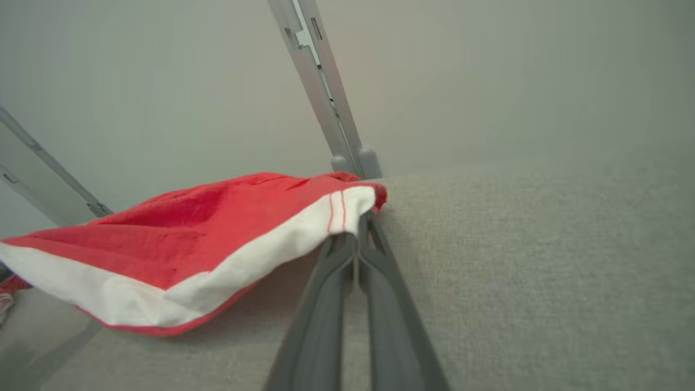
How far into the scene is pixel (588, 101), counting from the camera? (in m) 0.438
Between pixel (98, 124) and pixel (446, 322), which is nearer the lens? pixel (446, 322)
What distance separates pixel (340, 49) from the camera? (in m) 0.476
